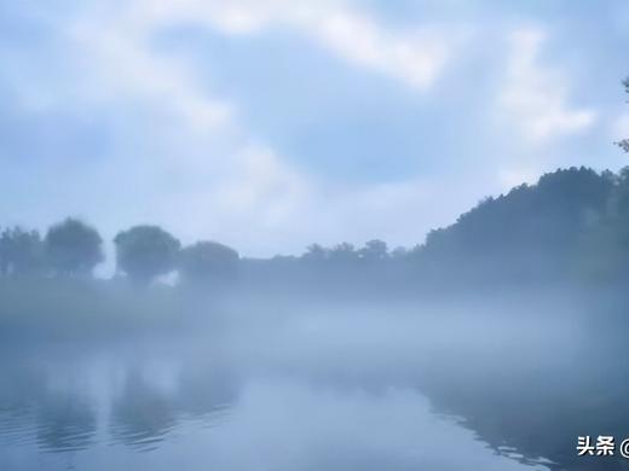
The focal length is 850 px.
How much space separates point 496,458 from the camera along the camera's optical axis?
747 inches

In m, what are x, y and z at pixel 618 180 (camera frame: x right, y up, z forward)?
(18.86, 3.41, 52.40)

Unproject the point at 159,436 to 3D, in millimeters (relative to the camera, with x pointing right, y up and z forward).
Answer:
(-4329, -5610, 23742)

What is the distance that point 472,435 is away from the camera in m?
22.6

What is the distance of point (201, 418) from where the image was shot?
2773 centimetres

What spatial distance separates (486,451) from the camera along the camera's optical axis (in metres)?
20.0

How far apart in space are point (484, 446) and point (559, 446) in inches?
73.7

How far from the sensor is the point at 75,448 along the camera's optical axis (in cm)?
2199

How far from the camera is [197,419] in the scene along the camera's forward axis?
89.8ft

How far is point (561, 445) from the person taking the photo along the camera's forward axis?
64.8ft

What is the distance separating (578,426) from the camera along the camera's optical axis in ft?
72.2

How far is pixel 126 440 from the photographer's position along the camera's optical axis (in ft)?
76.2

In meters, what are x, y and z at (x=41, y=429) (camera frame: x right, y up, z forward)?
(-8.21, -5.85, 25.73)
